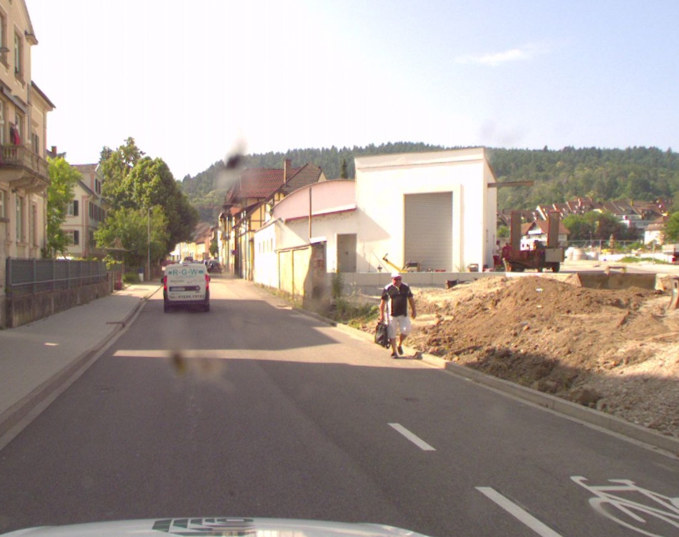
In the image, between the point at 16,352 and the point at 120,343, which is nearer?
the point at 16,352

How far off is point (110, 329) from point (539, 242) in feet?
82.0

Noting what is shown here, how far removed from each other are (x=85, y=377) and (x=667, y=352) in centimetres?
792

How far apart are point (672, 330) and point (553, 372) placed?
5.36 feet

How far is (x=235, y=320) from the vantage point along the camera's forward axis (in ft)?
65.4

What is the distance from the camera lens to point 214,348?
42.8 feet

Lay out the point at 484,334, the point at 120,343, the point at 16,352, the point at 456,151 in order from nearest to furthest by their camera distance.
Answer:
1. the point at 16,352
2. the point at 484,334
3. the point at 120,343
4. the point at 456,151

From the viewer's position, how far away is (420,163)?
3255cm

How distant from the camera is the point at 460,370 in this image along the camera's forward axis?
431 inches

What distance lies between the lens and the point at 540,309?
1276 cm

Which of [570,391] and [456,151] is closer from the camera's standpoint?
[570,391]

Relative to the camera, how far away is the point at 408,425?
688 cm

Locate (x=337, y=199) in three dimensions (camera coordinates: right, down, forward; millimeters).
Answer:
(-604, -4909, 46316)

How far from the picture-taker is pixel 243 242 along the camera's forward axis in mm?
64695

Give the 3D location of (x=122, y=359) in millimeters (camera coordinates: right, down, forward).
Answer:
(-4195, 1730, 11269)

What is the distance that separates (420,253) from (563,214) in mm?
9509

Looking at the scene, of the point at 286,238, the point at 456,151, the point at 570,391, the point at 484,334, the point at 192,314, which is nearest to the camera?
the point at 570,391

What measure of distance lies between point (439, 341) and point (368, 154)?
807 inches

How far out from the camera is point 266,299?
31.2 meters

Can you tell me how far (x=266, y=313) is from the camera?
2285 cm

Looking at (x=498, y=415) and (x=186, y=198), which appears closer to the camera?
(x=498, y=415)

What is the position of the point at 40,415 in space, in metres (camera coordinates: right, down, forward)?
(-3.49, 1.69, 6.60)

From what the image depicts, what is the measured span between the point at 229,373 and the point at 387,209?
23902 millimetres
